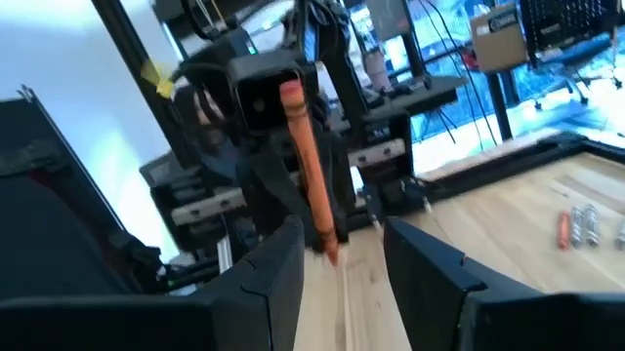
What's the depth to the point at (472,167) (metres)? approx. 0.695 metres
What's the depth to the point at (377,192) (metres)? approx. 0.687 metres
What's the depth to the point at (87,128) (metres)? approx. 2.336 metres
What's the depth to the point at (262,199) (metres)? approx. 0.197 metres
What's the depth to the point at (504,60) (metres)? approx. 2.015 metres
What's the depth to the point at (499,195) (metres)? approx. 0.576 metres
